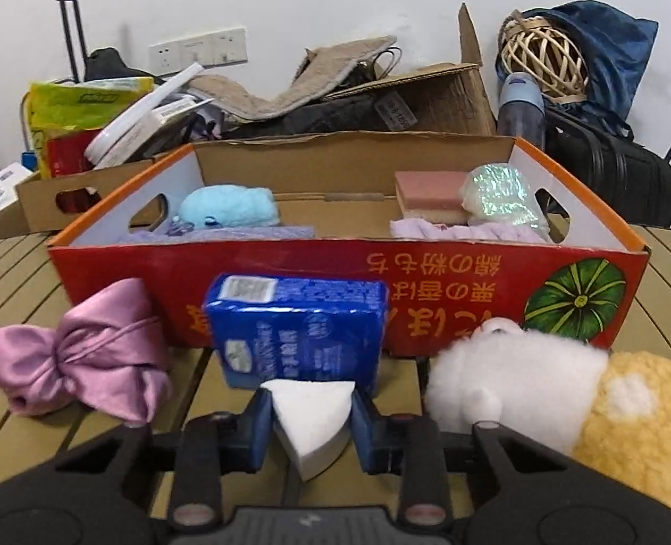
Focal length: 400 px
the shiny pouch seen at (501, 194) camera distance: 0.250 m
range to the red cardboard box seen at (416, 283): 0.171 m
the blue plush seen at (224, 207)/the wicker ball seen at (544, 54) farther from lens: The wicker ball
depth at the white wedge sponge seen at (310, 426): 0.130 m
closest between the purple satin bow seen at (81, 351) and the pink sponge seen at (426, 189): The purple satin bow
